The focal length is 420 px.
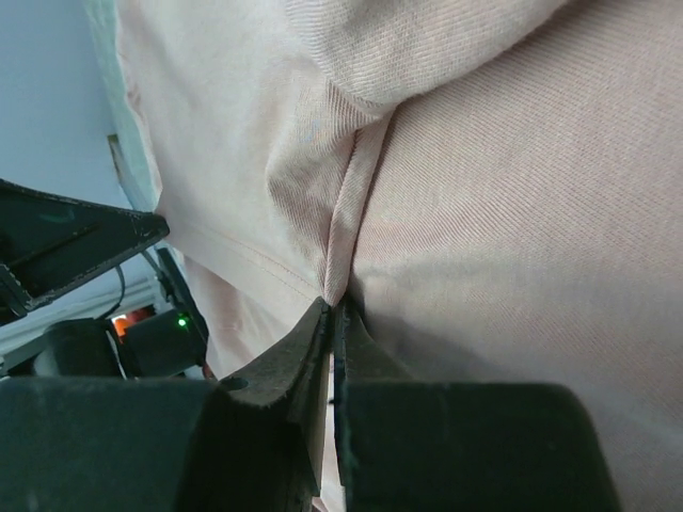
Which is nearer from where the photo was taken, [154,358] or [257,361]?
[257,361]

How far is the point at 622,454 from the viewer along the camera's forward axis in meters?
0.080

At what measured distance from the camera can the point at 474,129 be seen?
8.3 centimetres

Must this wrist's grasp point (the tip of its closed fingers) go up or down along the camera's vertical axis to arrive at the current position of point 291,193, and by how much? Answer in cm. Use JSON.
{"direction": "up", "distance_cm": 3.7}

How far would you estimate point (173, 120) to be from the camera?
21.1 cm

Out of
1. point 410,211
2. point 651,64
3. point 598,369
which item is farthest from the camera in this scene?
point 410,211

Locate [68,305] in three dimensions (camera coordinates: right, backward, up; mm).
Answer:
(-411, -607, -76)

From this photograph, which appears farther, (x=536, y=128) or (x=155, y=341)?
(x=155, y=341)

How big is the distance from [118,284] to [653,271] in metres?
0.713

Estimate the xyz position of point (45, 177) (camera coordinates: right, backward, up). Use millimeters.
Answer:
(-387, -527, 97)

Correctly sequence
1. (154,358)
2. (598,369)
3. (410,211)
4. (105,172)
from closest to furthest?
(598,369)
(410,211)
(154,358)
(105,172)

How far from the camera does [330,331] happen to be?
108 millimetres

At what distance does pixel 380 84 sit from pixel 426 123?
0.66 inches

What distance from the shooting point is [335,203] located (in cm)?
12.1

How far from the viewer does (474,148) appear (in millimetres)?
84

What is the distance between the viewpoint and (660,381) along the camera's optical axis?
6.9 cm

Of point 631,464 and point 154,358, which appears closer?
point 631,464

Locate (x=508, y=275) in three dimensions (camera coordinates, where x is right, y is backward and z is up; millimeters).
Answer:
(33, -88, -5)

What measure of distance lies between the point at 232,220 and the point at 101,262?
103 mm

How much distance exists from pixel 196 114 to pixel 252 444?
6.77 inches

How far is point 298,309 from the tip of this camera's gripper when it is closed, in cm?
2.4

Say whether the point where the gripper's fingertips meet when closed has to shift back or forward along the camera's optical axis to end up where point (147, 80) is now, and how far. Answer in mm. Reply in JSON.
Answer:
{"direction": "forward", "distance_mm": 79}

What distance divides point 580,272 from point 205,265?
0.204m

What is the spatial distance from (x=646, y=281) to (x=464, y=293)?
4.0cm

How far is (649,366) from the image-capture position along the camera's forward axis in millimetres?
69

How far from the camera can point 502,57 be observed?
73mm

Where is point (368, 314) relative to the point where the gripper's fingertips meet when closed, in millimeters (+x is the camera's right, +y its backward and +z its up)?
(11, 16, -1)
